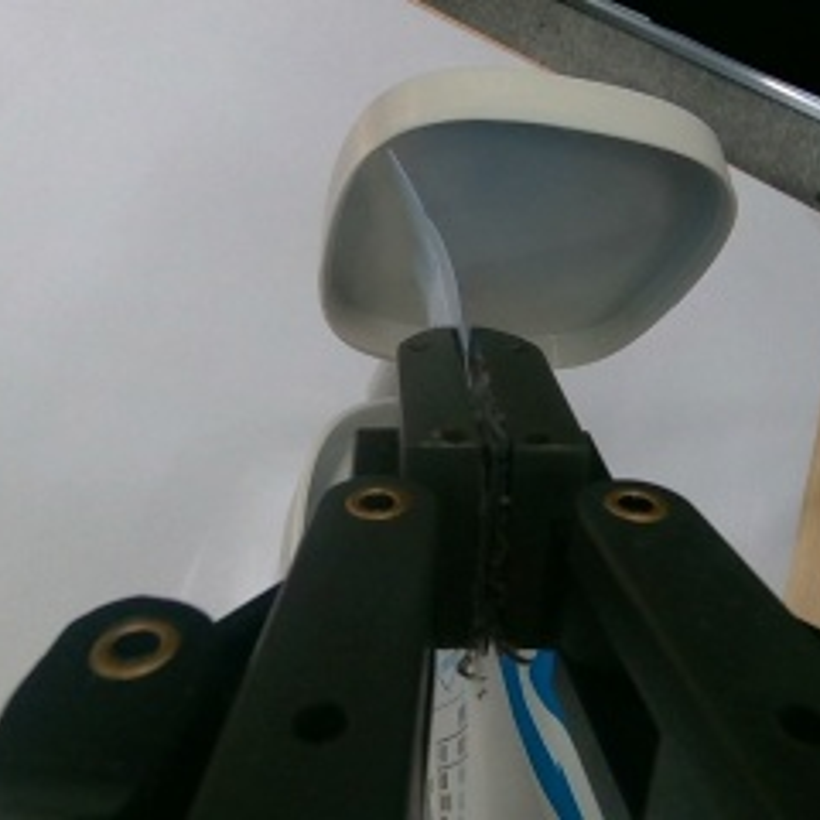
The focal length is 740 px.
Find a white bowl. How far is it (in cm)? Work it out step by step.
Location: (527, 213)
Edges: (326, 206), (728, 229)
Apparent size = sqrt((728 - 326)^2 + (229 - 206)^2) = 403 px
Actual size ≈ 7.3 cm
Distance from the camera = focal length * actual size / apparent size = 740 * 7.3 / 403 = 13.4 cm
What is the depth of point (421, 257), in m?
0.149
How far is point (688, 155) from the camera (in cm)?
11.8
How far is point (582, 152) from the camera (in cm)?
12.6
